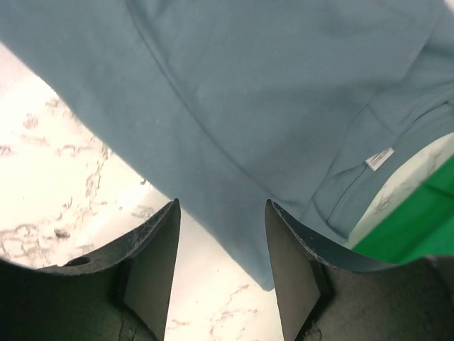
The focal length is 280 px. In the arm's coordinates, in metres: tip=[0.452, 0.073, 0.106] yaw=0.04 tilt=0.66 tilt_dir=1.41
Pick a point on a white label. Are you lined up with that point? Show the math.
White label: pixel (377, 160)
Spot straight below the gripper: (207, 172)
Gap right in the picture ~ 0.156 m
Gap up in the picture ~ 0.006 m
Picture right, in the arm's axes = (cos(yaw), sin(yaw)) = (cos(0.04), sin(0.04)) = (0.999, 0.040)
Picture up, in the arm's axes = (-sin(yaw), cos(yaw)) = (-0.040, 0.999)
Move = gap right * picture right + gap up * picture up = 0.156 * (0.999, 0.040) + 0.006 * (-0.040, 0.999) = (0.156, 0.012) m
Target = tip + move = (0.452, 0.073) + (0.156, 0.012) = (0.608, 0.085) m
Length of the move = sqrt(0.156**2 + 0.012**2) = 0.156 m
Lined up (within 0.02 m)? 0.156 >= 0.02, so no
